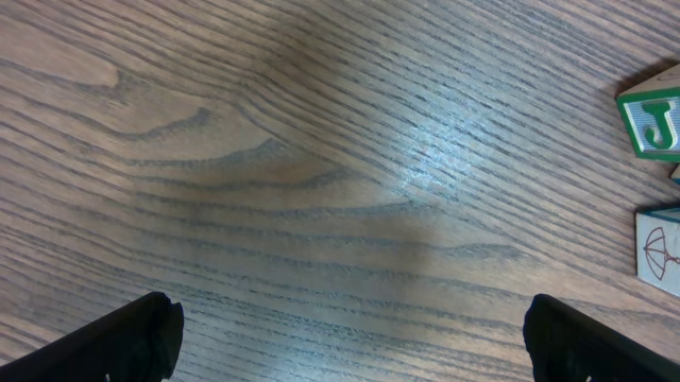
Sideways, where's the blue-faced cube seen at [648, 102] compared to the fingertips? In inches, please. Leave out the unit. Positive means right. 4.5
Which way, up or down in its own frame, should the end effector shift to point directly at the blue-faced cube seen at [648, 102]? up
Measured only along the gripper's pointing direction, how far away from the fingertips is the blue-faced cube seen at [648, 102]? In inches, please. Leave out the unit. 2.3
